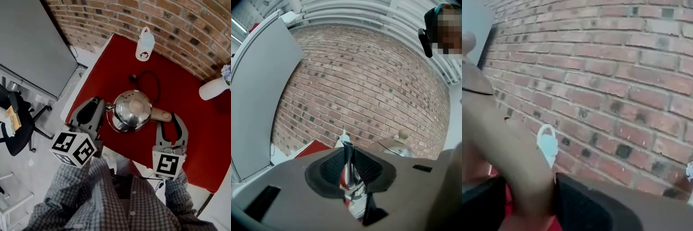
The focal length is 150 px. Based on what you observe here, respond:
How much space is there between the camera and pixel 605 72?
498 millimetres

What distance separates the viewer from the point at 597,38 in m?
0.520

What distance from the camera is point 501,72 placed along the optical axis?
2.447 ft

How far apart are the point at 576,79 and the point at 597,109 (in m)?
0.136

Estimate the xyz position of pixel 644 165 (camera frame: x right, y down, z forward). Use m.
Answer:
(0.196, 0.140, 0.420)

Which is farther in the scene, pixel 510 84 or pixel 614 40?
pixel 510 84

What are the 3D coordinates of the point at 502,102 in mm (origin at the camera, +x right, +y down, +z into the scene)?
(-397, -68, 708)

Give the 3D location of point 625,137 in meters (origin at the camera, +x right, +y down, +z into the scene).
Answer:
(0.144, 0.064, 0.451)

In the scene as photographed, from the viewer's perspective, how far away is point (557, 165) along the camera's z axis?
529mm

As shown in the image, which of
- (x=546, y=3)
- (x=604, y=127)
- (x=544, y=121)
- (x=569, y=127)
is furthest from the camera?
(x=546, y=3)

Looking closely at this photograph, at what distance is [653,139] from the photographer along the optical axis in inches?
16.51

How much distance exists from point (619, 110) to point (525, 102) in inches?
15.81

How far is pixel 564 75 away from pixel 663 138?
15.48 inches

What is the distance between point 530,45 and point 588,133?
1.704 ft

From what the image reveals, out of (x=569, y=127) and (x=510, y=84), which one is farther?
(x=510, y=84)

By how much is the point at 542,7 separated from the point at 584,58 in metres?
0.438

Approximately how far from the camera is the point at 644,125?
0.434m

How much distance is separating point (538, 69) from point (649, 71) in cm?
44.3

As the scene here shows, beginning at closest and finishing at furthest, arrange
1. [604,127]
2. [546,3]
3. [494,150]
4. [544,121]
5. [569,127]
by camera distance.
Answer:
[494,150] → [604,127] → [569,127] → [544,121] → [546,3]

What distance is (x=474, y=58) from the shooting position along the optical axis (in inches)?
29.54

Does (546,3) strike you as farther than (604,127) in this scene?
Yes

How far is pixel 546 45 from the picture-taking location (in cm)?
62.0

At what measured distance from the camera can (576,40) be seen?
55.7cm
